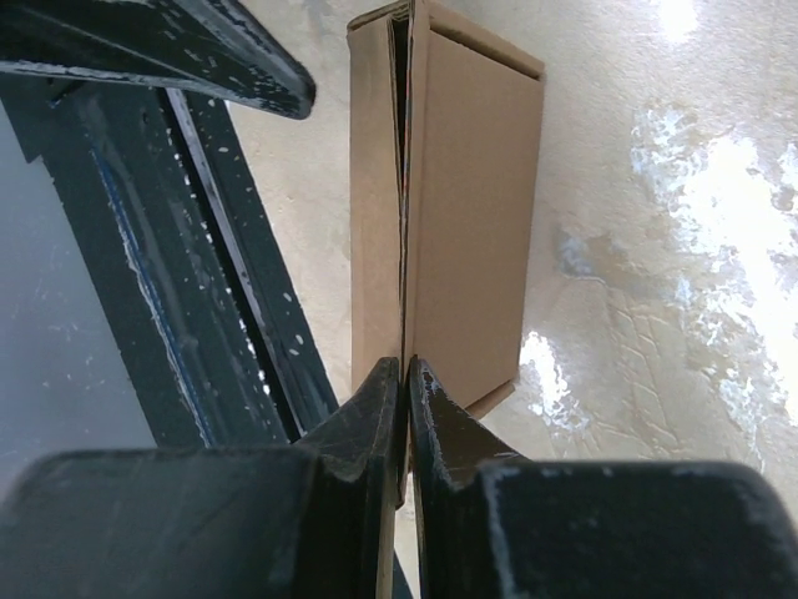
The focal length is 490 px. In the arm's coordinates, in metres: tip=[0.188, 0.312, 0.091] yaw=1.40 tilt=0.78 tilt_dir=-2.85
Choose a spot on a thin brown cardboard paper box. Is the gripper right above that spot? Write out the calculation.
Thin brown cardboard paper box: pixel (447, 96)
Where the gripper would land: (478, 315)
Error right in the picture ≈ 0.013 m, after correcting for the viewing angle (in raw pixels, the point is left of the landing spot)
Error up in the picture ≈ 0.075 m
Picture right, in the arm's axes = (cos(yaw), sin(yaw)) = (cos(1.40), sin(1.40)) = (0.170, 0.985)
Picture up, in the arm's axes = (-sin(yaw), cos(yaw)) = (-0.985, 0.170)
Move = error right * picture right + error up * picture up = 0.013 * (0.170, 0.985) + 0.075 * (-0.985, 0.170) = (-0.072, 0.026) m
Target = tip + move = (0.188, 0.312) + (-0.072, 0.026) = (0.116, 0.338) m
Distance to move = sqrt((-0.072)^2 + 0.026^2) = 0.077 m
Lined up (within 0.02 m)? 0.077 >= 0.02, so no
